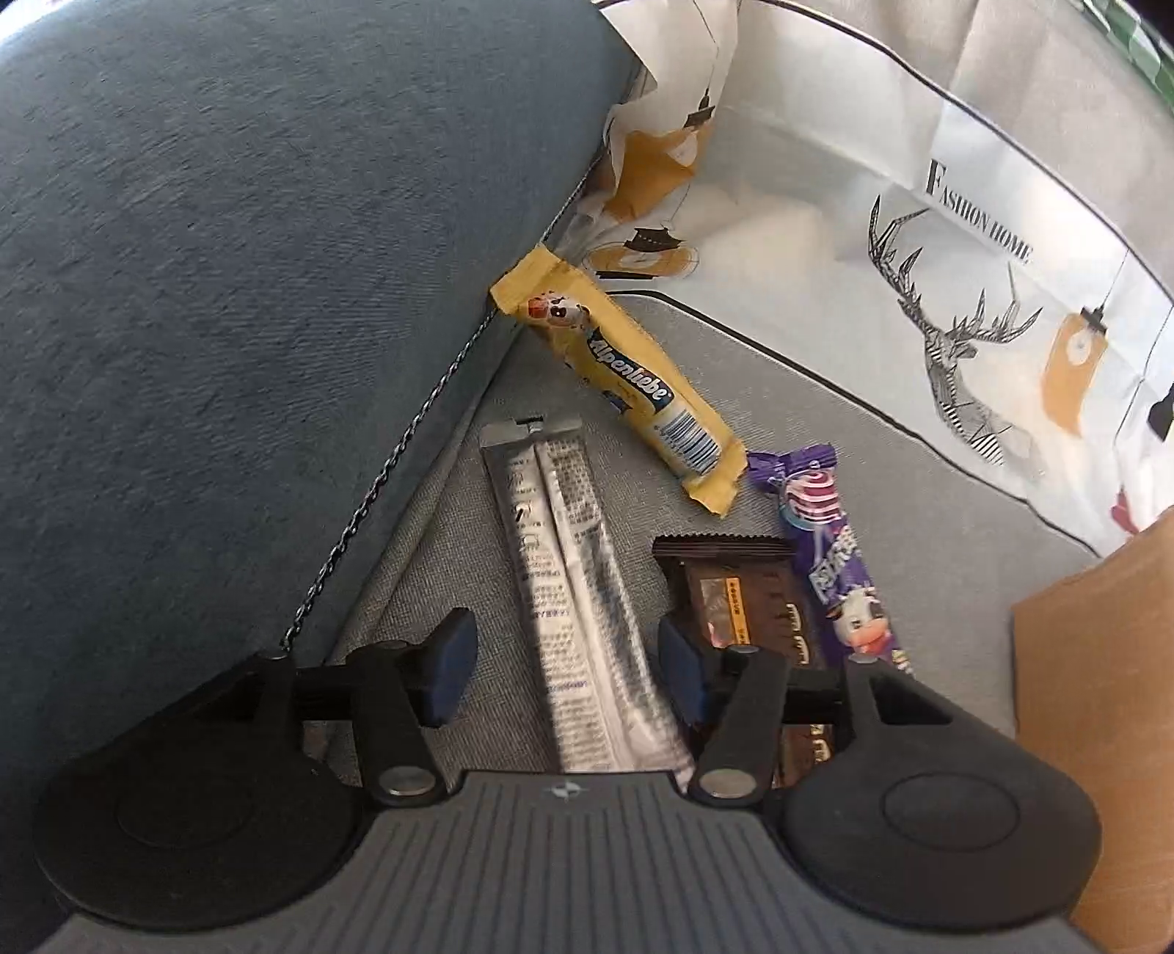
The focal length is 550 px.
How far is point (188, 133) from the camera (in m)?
0.055
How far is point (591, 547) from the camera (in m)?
0.177
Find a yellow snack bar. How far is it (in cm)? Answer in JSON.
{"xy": [544, 293], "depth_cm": 18.3}
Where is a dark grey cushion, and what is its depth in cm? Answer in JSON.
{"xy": [263, 220], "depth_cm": 7.0}
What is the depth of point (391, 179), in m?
0.099
